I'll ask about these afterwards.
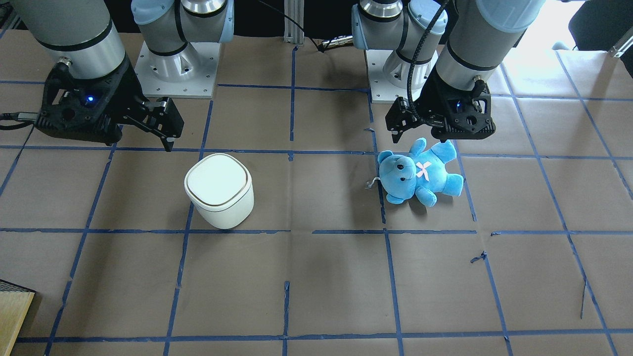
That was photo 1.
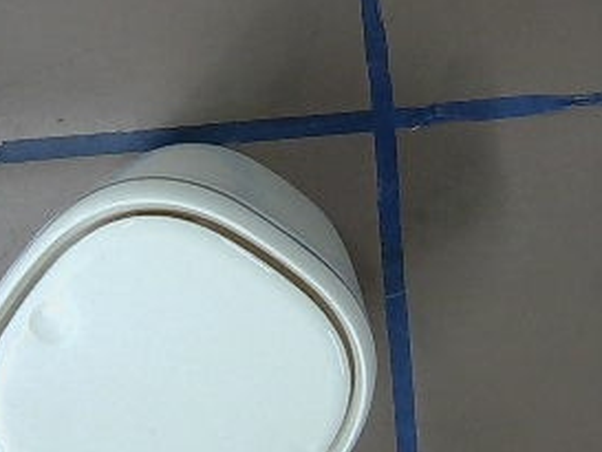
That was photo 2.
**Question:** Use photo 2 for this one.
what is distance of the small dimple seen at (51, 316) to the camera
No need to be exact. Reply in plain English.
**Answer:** It's about 35 centimetres away.

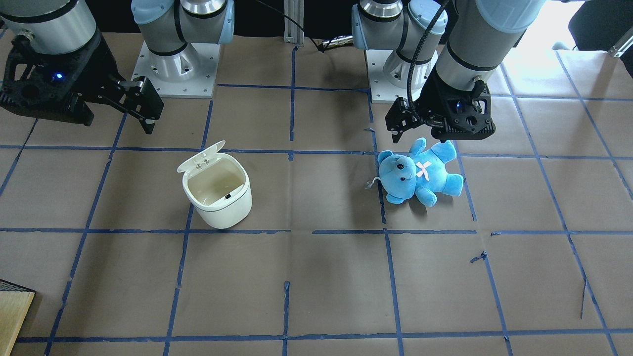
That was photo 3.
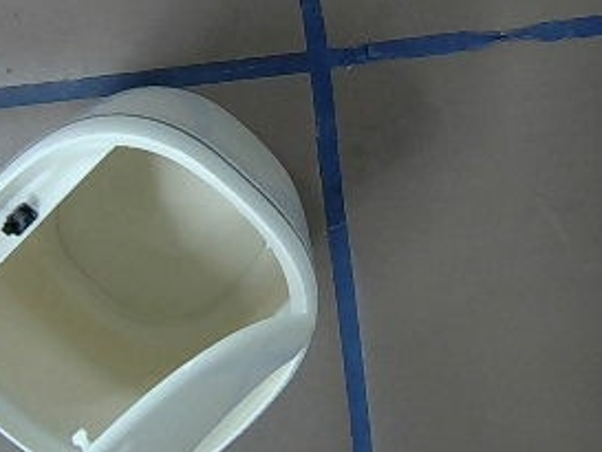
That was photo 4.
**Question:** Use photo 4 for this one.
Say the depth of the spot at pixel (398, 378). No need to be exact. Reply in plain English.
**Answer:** Its depth is about 54 centimetres.

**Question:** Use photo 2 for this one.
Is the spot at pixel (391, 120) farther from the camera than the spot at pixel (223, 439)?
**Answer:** Yes

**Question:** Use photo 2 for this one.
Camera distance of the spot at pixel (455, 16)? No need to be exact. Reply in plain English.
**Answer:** Somewhere near 46 centimetres.

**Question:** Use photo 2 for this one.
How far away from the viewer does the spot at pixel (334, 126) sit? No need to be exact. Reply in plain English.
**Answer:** It's 47 centimetres away.

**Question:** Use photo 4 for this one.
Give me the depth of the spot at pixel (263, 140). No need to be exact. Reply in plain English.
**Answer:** Approximately 50 centimetres.

